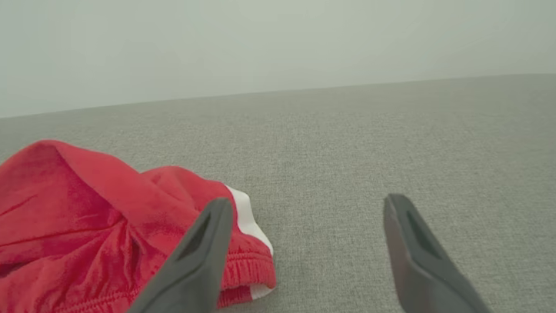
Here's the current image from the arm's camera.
Compute the depth of point (387, 28) in camera coordinates. A rough figure will do. 60 centimetres
Compute the depth of point (337, 231) in camera coordinates. A rough figure will do. 25 centimetres
Compute the depth of point (203, 59) in camera coordinates. A rough figure will do. 66 centimetres
Compute the depth of point (14, 304) in camera coordinates. A rough figure will do. 17 centimetres
Compute the depth of point (507, 71) in camera coordinates. A rough figure will do. 60 centimetres
Compute the depth of point (251, 179) in camera coordinates. A rough figure will do. 31 centimetres
How far apart are point (337, 231) and point (14, 304) in real space, point to point? A rough figure will do. 18 centimetres
